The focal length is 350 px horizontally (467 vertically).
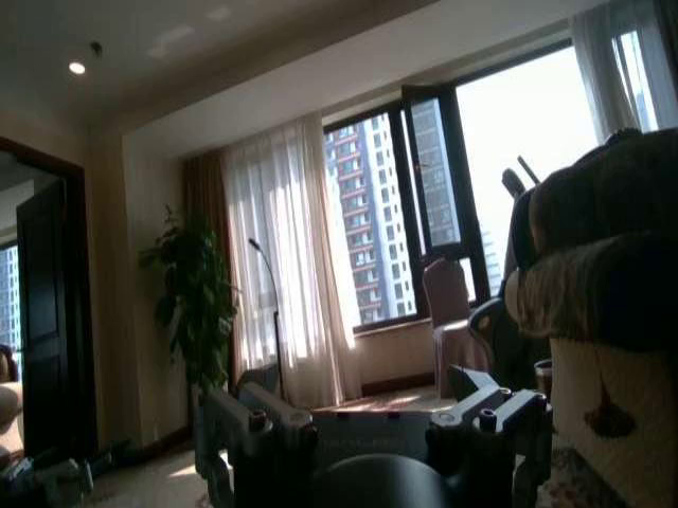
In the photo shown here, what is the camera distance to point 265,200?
13.005ft

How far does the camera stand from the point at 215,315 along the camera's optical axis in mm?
3246

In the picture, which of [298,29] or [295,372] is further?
[295,372]

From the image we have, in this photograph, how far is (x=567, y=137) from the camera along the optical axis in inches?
133.39

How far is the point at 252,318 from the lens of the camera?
389.9 cm

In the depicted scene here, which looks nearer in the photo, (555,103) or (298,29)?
(298,29)

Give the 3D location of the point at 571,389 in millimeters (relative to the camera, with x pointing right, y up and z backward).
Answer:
(904, -382, -1347)

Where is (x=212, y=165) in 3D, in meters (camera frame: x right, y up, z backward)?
(-1.508, 0.832, -4.022)

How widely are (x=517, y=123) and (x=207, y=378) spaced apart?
3.55m

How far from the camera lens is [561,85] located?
3.44 meters

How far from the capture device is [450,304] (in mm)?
3342

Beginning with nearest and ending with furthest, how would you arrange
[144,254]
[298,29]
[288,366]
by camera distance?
[298,29] → [144,254] → [288,366]

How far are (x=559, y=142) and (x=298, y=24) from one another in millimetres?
2650

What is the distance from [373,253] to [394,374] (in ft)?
3.26

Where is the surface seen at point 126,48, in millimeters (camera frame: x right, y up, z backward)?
(-1659, 1231, -2646)

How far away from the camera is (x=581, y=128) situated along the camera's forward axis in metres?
3.36

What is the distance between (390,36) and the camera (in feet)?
9.25

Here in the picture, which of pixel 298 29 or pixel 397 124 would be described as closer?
pixel 298 29

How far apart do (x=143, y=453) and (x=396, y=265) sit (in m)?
2.74

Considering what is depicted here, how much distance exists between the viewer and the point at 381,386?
3.52 metres

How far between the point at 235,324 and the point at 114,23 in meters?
2.29

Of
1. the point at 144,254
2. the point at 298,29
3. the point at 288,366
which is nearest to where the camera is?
the point at 298,29

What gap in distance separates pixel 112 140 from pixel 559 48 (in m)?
4.46
